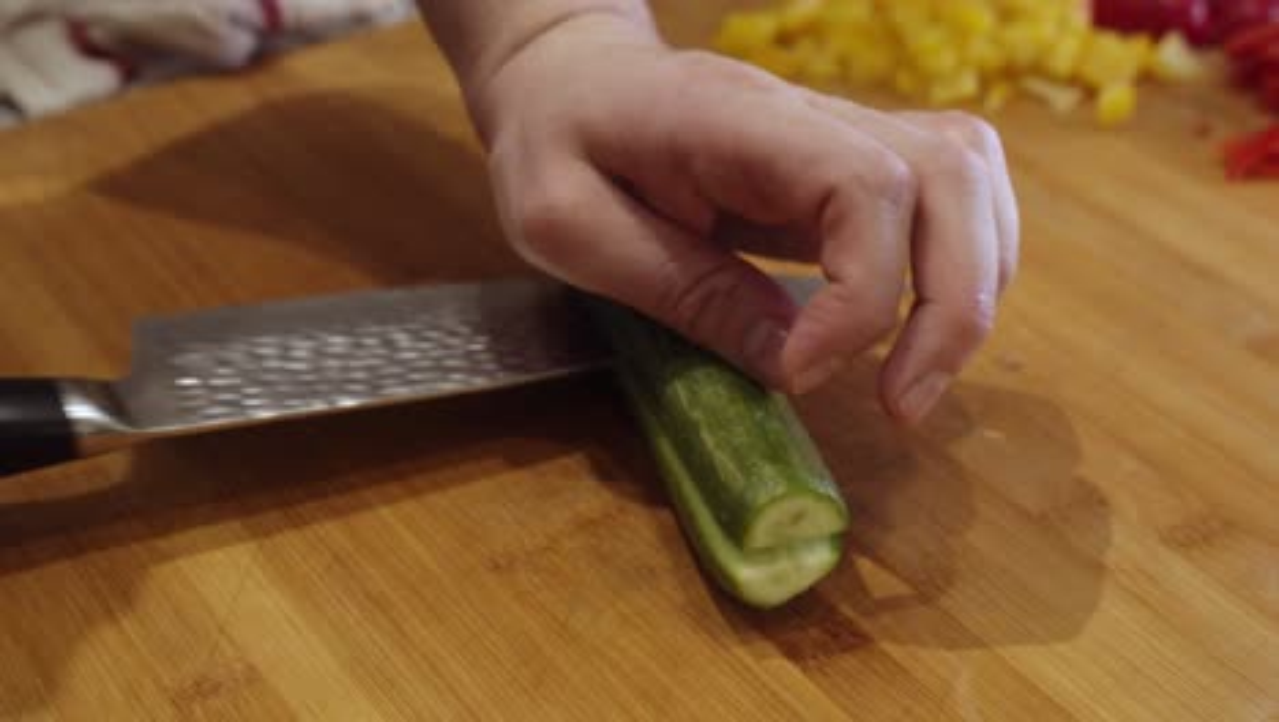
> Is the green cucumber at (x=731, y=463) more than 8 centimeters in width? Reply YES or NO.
NO
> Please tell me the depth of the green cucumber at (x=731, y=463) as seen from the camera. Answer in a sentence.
The distance between the lens and the green cucumber at (x=731, y=463) is 52.2 centimeters.
